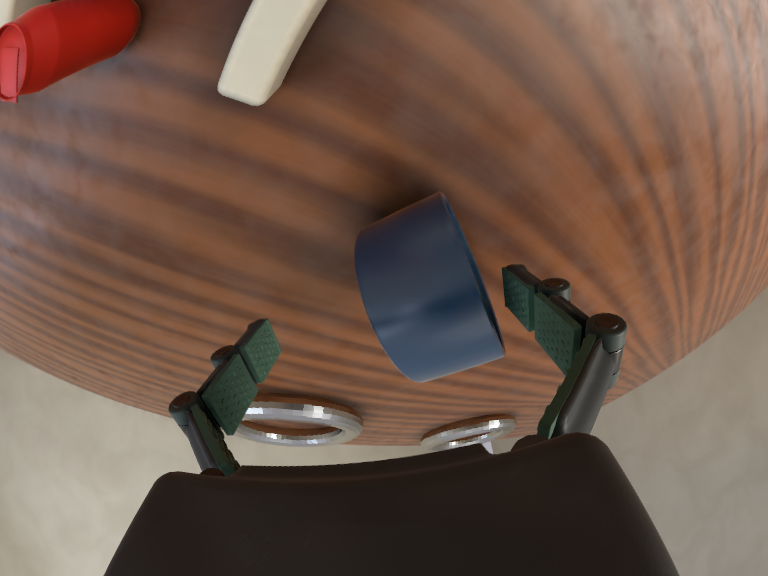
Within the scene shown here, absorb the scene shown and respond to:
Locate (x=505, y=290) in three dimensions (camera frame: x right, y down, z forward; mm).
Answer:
(67, 1, 158)

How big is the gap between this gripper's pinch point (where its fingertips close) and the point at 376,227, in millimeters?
49

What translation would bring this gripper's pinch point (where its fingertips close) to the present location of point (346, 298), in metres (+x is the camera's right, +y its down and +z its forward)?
(-0.035, -0.004, 0.110)

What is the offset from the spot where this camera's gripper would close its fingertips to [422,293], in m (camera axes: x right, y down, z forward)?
(0.017, -0.012, -0.030)

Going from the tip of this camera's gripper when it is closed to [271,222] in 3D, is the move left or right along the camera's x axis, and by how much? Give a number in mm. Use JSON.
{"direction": "left", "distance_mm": 82}

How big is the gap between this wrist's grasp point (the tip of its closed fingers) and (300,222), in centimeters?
9.4

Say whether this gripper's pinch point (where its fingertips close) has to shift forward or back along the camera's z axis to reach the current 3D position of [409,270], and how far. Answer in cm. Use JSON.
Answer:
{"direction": "back", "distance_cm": 2.7}

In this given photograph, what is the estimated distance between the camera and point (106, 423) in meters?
1.35

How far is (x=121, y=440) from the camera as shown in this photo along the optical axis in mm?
1361

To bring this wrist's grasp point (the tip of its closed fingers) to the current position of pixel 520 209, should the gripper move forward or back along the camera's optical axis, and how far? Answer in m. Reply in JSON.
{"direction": "forward", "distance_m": 0.044}

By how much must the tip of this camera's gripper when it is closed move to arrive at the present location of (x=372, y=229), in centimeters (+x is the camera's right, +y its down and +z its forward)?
(-0.7, -4.8, 0.1)

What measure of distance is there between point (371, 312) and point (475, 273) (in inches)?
4.63

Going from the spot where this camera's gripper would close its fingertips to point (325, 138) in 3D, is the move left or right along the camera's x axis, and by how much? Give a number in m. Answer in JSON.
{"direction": "left", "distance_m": 0.035}

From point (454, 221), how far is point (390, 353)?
116 mm

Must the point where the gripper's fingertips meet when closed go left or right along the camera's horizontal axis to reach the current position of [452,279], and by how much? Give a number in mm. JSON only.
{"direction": "right", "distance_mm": 31}

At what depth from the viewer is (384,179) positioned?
187 mm

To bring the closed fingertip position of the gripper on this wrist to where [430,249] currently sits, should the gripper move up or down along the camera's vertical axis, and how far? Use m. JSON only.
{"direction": "up", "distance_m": 0.032}

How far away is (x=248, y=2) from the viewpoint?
0.09 meters

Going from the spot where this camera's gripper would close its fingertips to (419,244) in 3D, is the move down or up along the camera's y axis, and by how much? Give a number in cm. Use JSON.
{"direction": "up", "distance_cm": 3.5}

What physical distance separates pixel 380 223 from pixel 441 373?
9.3 centimetres
